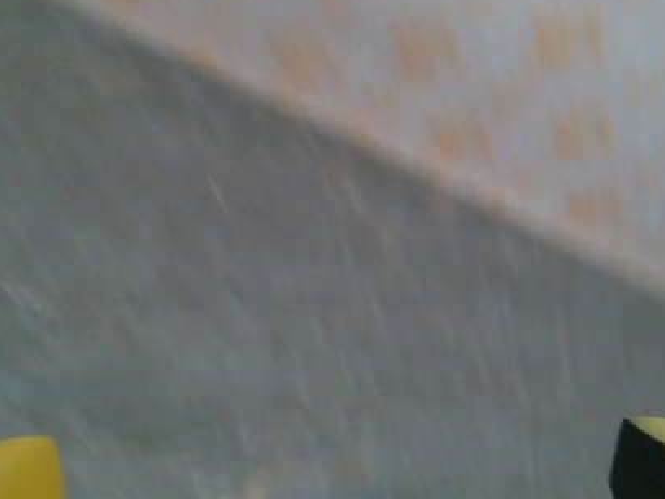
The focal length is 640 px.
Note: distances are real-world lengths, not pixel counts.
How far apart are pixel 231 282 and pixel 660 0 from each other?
0.323 metres

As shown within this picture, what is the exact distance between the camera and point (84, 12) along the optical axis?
18.06 inches

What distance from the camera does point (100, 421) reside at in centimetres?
35.3

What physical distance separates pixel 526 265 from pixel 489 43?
0.201 m

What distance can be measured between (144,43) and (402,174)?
0.745 feet

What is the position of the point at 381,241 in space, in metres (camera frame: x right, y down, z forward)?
(0.037, -0.007, 0.491)

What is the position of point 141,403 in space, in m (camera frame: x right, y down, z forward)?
(-0.108, 0.086, 0.366)

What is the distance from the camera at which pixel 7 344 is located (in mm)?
347

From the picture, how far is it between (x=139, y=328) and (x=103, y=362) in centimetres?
2.9

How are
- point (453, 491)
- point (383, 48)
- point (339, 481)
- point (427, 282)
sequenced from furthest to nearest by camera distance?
point (427, 282), point (383, 48), point (453, 491), point (339, 481)

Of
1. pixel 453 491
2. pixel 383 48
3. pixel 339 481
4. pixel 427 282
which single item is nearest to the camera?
pixel 339 481

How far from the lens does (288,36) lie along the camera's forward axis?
466 mm

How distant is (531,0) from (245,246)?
247mm

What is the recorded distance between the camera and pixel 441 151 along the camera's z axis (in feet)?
1.755

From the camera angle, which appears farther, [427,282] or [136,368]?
[427,282]

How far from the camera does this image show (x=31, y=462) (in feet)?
0.289

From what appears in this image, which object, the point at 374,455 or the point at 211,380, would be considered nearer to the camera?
the point at 211,380

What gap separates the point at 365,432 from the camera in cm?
42.0

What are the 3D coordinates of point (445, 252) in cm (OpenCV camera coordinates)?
(9.0, 0.2, 51.5)

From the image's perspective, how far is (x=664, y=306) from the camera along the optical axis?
610 millimetres

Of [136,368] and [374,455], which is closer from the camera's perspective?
[136,368]

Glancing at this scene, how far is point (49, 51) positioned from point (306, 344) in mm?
266

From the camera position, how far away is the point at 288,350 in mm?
419
